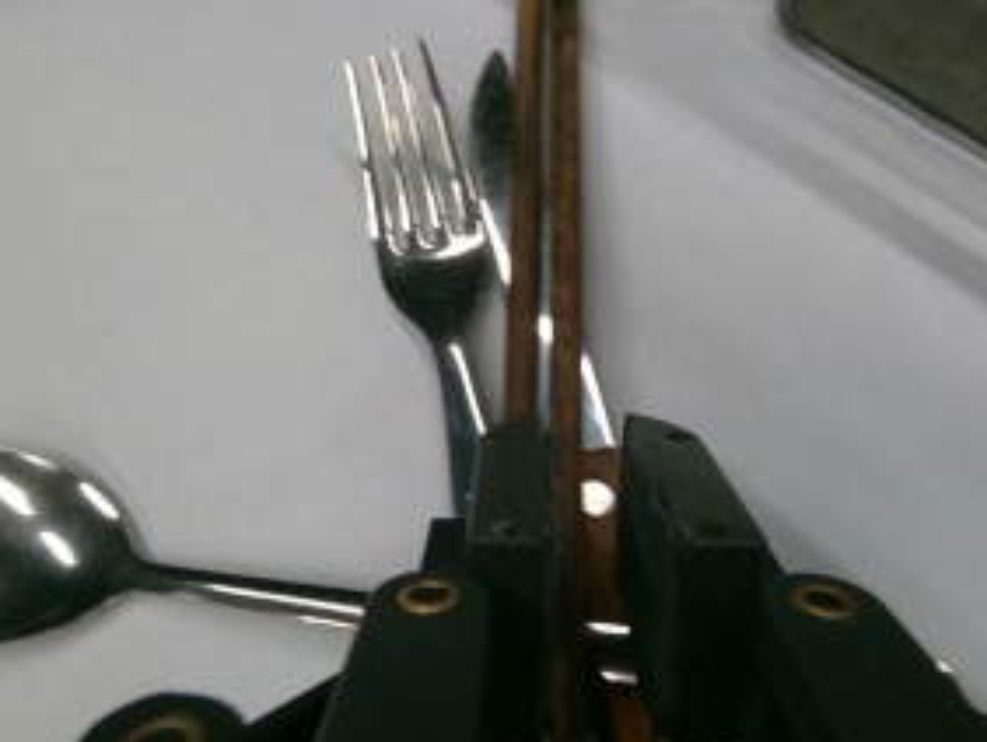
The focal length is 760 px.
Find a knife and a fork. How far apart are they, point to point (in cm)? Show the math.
Knife: at (495, 138), depth ≈ 17.2 cm
Fork: at (428, 232), depth ≈ 16.5 cm
Gap in the image plane ≈ 2.7 cm
Depth gap = 17.2 - 16.5 = 0.7 cm
Distance = √(gap in the image plane² + depth gap²) = √(2.7² + 0.7²) = 2.8 cm
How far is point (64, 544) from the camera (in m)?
0.136
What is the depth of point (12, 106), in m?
0.200
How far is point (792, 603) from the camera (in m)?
0.068
